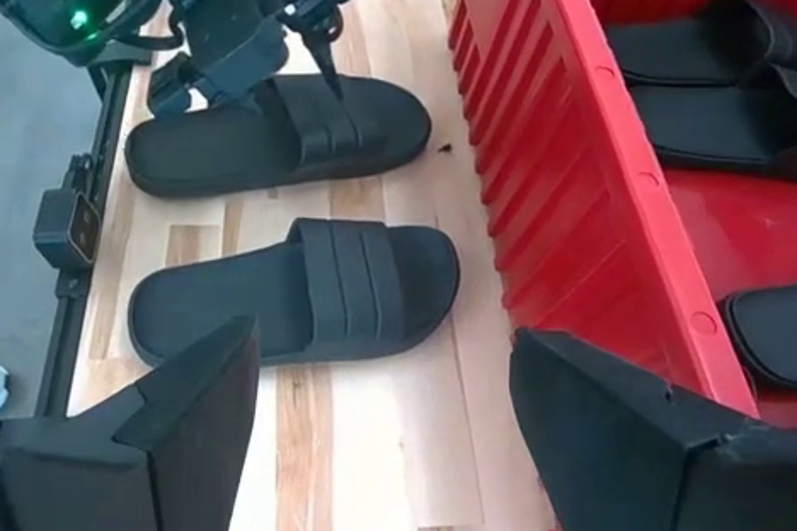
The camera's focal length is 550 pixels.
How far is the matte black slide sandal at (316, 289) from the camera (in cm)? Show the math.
Real span ≈ 23.2 cm
Edges: (131, 301), (458, 281)
Span in pixels = √((458 - 131)² + (301 - 281)²) = 328 px
Depth = focal length · real span / span in pixels = 550 · 23.2 / 328 = 38.9 cm
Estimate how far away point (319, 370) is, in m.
0.393
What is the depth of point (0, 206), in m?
1.415
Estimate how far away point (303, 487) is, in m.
0.354
